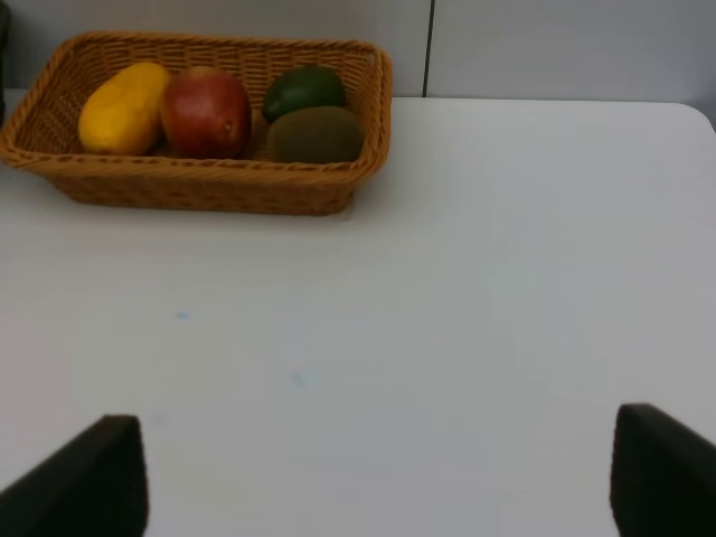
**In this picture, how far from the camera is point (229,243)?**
about 20.9 inches

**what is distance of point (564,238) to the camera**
about 21.1 inches

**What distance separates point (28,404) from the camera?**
about 16.8 inches

